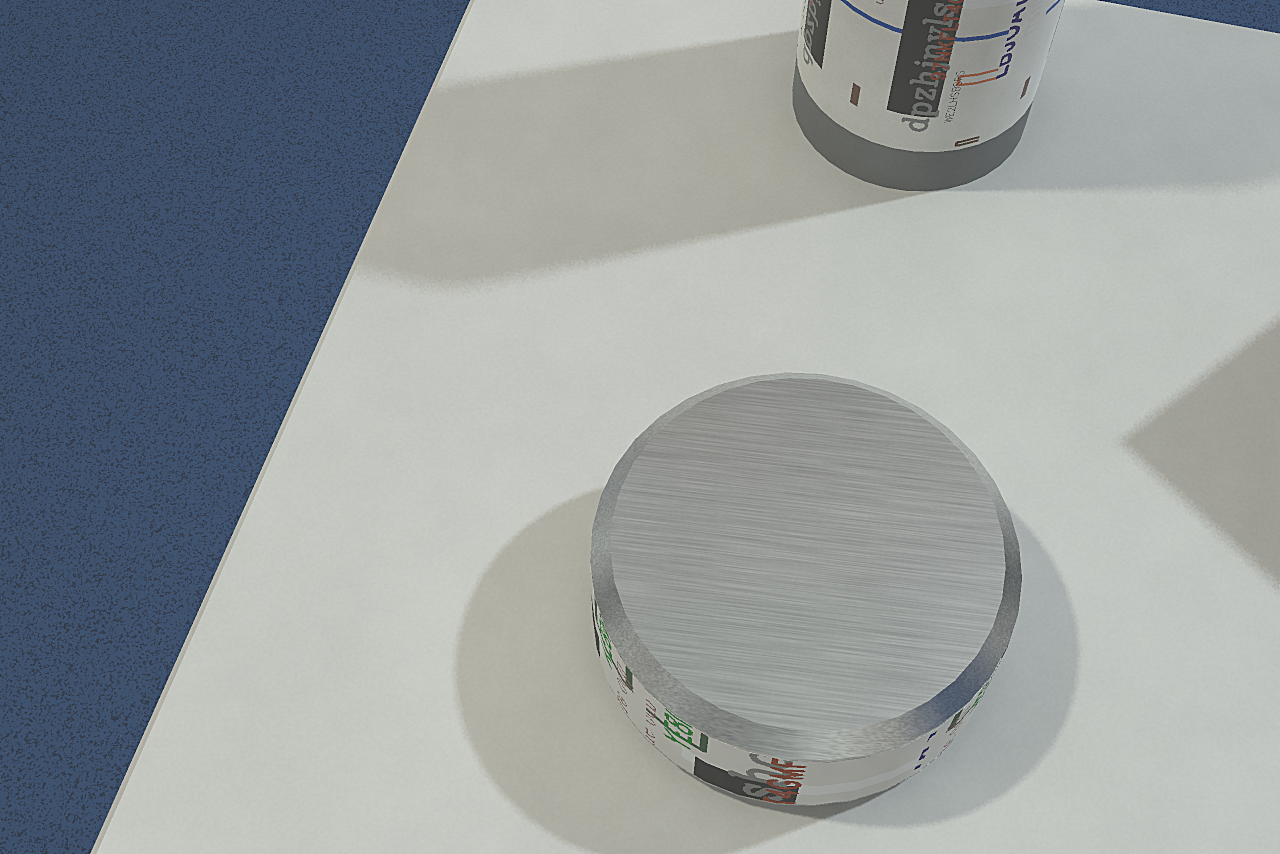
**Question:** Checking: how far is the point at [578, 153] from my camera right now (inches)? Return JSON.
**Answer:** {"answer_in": 15.9}

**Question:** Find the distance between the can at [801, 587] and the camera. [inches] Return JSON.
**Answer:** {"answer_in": 11.9}

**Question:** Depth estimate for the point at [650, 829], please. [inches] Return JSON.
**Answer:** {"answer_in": 12.3}

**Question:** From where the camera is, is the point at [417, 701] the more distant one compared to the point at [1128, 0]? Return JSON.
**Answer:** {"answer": false}

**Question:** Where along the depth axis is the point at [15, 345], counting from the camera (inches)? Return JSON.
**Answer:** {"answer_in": 55.1}

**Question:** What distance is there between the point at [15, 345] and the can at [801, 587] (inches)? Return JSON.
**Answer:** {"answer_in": 49.3}

